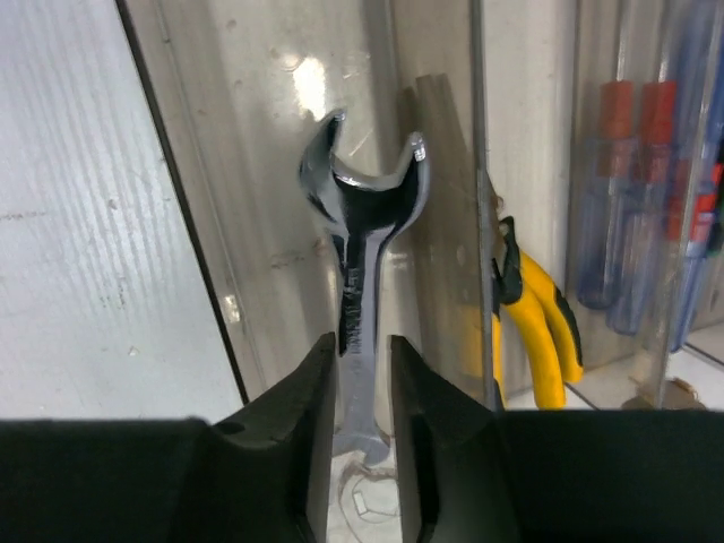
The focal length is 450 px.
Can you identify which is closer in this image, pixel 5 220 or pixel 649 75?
pixel 5 220

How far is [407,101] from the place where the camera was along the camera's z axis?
6.43 inches

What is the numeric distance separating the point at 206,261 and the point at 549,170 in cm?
14.9

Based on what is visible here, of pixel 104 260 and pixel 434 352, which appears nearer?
pixel 104 260

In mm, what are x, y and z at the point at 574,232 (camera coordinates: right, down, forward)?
(98, -20, 209)

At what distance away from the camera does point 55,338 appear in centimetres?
16.0

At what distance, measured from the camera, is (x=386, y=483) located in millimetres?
236

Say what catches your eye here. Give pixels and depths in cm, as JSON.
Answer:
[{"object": "wrench", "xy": [360, 261], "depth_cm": 12.0}, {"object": "trays", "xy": [296, 80], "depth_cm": 15.2}]

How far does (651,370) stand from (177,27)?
270 mm

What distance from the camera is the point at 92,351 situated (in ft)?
0.544

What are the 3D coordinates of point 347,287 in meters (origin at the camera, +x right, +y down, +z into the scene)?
(-0.006, 0.004, 0.125)

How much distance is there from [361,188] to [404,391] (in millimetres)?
51

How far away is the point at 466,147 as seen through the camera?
13.0cm

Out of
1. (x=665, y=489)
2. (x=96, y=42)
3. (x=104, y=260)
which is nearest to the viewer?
(x=665, y=489)

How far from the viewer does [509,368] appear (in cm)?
23.0

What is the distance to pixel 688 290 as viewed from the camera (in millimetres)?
229

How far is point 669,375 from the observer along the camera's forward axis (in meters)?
0.240

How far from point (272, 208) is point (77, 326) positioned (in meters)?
0.083
